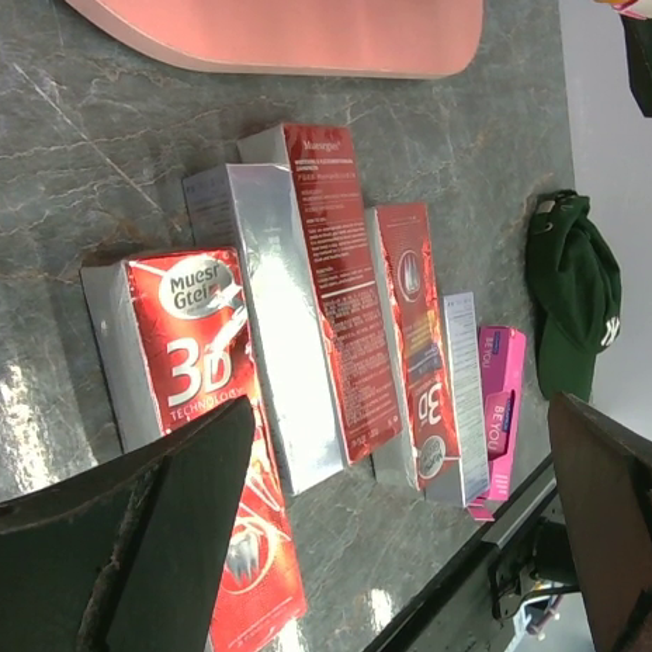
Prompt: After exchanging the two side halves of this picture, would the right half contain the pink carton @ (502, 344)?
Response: no

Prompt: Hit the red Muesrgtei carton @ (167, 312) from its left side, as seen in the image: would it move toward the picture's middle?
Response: yes

